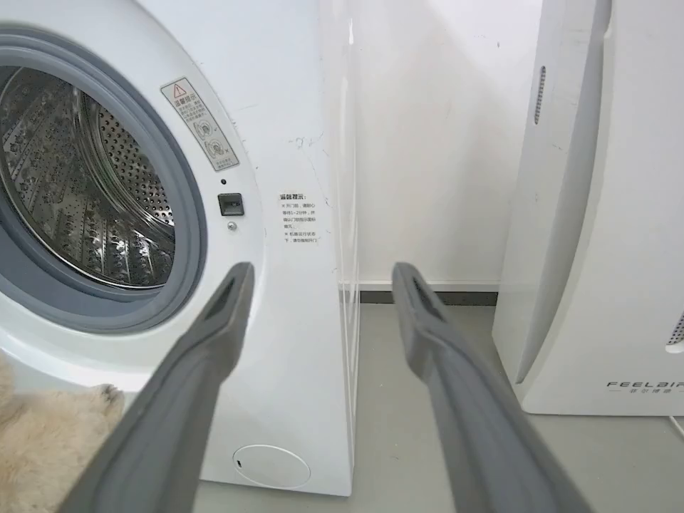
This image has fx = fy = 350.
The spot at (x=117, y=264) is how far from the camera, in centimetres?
66.4 cm.
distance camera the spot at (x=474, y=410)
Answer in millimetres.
69 mm.
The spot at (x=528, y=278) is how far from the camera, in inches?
23.6 in.
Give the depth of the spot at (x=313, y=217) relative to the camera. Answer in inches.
12.1 in.
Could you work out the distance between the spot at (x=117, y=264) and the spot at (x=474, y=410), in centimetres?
75.9 cm.
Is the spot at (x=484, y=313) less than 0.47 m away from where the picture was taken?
No.
